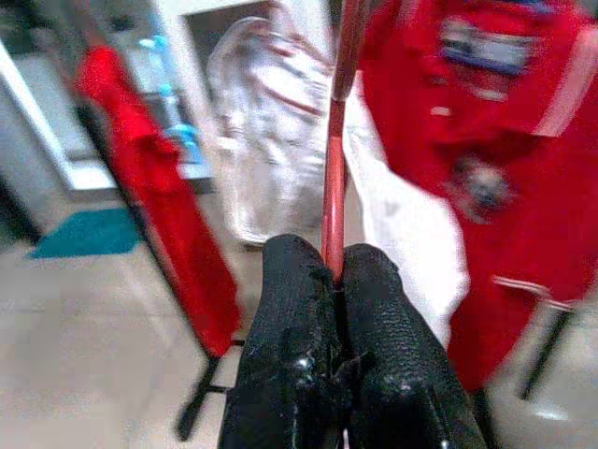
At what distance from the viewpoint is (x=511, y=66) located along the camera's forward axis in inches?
16.01

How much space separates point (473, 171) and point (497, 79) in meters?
0.112

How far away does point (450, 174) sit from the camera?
51.5 cm

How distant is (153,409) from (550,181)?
1.014 meters

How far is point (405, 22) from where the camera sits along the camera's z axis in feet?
1.538

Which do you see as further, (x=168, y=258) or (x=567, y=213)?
(x=168, y=258)

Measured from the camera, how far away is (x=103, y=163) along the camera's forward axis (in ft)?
2.253

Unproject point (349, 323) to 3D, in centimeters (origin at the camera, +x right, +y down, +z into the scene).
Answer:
(0.9, 1.9, 6.9)

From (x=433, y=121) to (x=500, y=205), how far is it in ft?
0.448

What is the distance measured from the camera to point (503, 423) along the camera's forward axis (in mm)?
843

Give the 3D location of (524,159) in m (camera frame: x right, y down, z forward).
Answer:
(0.248, -0.068, 0.415)

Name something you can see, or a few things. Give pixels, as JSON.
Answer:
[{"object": "hanger", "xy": [334, 169]}]

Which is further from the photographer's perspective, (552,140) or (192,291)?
(192,291)

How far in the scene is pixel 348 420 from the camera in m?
0.061

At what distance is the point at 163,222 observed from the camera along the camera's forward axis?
0.606 m

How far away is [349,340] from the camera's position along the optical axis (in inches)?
2.69

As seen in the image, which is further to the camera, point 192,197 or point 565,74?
point 192,197

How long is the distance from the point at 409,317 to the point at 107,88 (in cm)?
53.7
